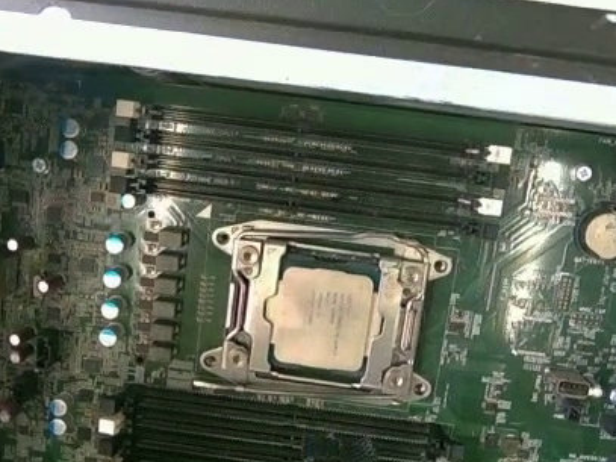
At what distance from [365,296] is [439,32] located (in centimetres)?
16.6

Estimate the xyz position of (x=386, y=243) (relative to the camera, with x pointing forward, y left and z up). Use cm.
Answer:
(25.9, -3.4, -0.5)

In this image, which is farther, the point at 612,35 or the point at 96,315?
the point at 96,315

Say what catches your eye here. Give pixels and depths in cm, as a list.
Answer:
- green motherboard (545,317): 26.4 cm
- cpu (327,320): 25.8 cm
- metal-framed socket (247,317): 26.2 cm

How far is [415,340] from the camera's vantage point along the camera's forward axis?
262 mm

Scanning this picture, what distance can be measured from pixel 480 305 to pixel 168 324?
13.8 centimetres

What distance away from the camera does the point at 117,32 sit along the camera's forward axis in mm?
104

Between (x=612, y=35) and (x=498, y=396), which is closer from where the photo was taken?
(x=612, y=35)

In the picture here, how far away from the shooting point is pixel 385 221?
0.258m

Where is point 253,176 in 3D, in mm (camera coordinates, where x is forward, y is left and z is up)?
(257, 23, 23)

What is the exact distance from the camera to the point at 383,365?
26.2 cm

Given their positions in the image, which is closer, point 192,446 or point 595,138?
point 595,138

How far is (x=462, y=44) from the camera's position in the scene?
0.103m

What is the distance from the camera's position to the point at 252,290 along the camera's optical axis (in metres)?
0.261

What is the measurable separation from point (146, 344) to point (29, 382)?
0.056 meters

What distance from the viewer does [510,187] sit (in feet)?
0.838

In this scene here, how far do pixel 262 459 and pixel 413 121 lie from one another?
0.166 metres

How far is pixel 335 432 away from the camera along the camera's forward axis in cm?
27.1
